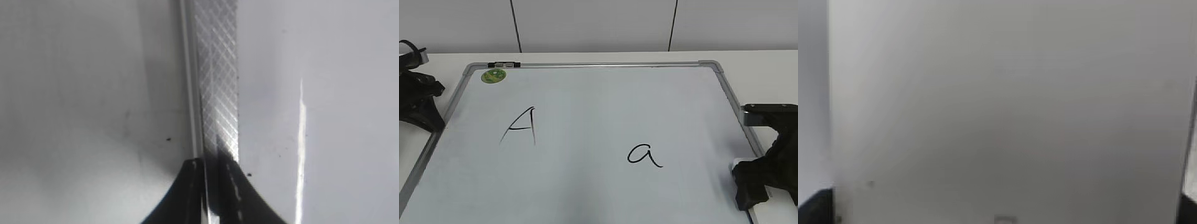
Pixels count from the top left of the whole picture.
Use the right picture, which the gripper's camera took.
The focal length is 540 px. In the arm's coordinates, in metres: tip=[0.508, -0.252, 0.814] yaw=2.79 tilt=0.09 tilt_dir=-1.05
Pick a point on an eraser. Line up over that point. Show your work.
Eraser: pixel (1011, 140)
Where the gripper would land: (991, 221)
Gap right in the picture ≈ 0.005 m
Gap up in the picture ≈ 0.028 m
Picture right, in the arm's axes = (cos(yaw), sin(yaw)) = (cos(2.79), sin(2.79)) = (-0.939, 0.344)
Picture up, in the arm's axes = (-sin(yaw), cos(yaw)) = (-0.344, -0.939)
Move = gap right · picture right + gap up · picture up = 0.005 · (-0.939, 0.344) + 0.028 · (-0.344, -0.939) = (-0.014, -0.025) m
Target = tip + move = (0.508, -0.252) + (-0.014, -0.025) = (0.494, -0.277) m
Distance to move = √((-0.014)² + (-0.025)²) = 0.029 m
Already lined up (within 0.02 m)? 0.029 ≥ 0.02, so no
